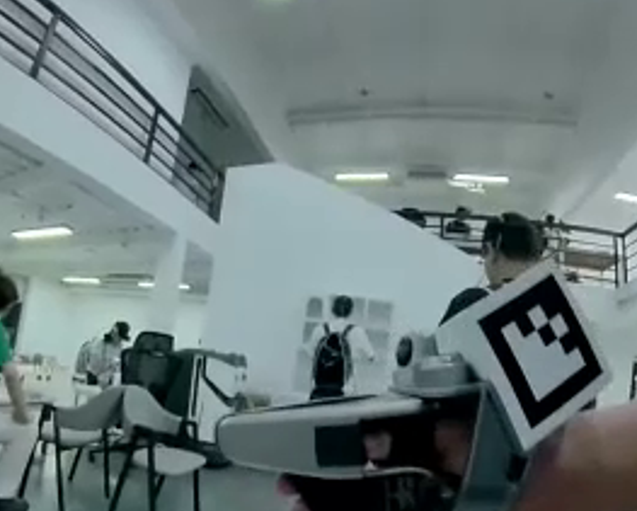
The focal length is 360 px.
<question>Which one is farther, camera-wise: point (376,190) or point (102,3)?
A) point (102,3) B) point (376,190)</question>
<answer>B</answer>
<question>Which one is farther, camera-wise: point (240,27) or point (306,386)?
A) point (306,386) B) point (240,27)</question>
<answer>B</answer>
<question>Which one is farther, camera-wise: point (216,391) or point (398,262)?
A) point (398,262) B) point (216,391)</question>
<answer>A</answer>
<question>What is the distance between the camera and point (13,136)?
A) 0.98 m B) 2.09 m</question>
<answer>B</answer>
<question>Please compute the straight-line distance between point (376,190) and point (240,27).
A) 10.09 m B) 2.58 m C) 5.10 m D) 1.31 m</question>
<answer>C</answer>
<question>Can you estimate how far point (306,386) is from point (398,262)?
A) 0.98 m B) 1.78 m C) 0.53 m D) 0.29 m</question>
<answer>B</answer>
